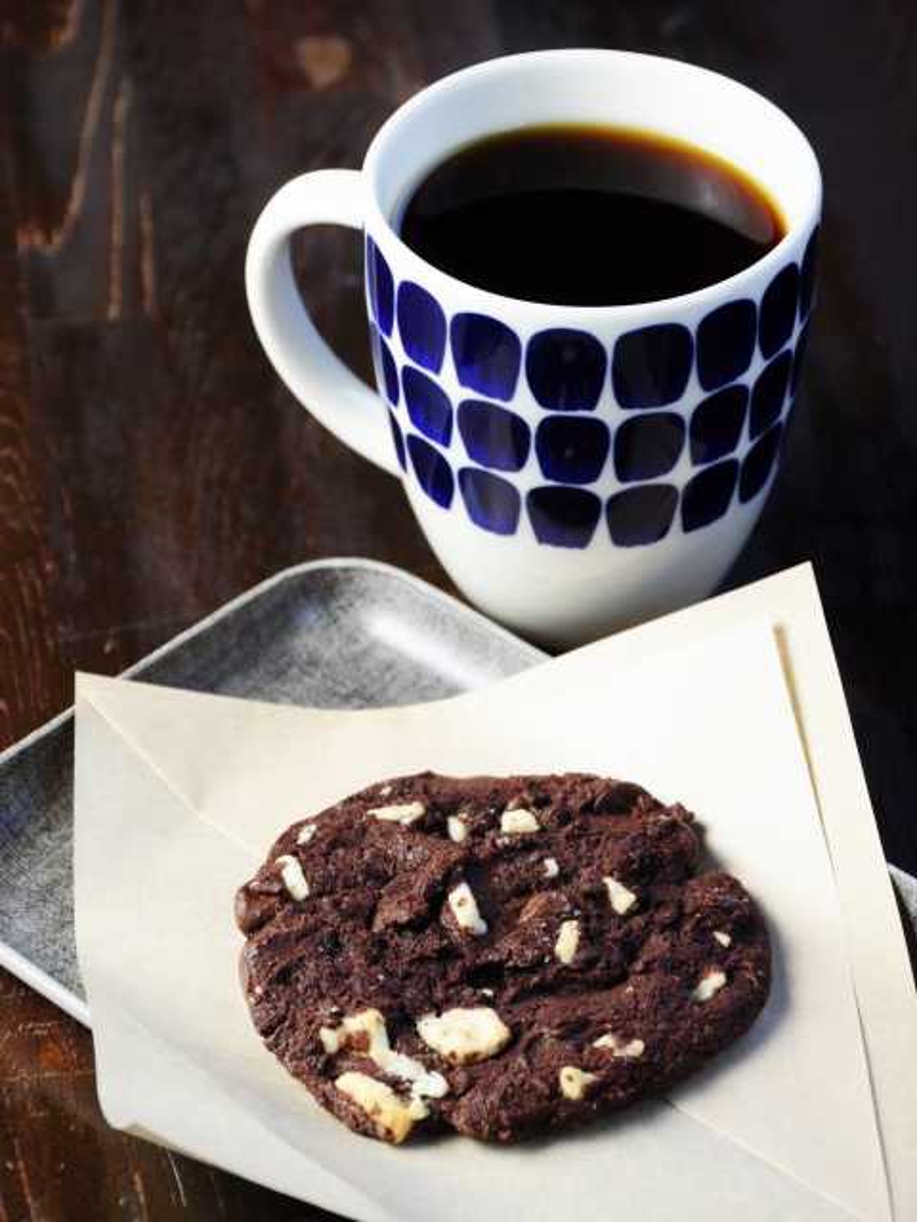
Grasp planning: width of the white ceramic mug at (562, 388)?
9.4 centimetres.
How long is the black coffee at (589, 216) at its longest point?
7.2 centimetres.
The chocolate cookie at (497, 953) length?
8.9 centimetres.
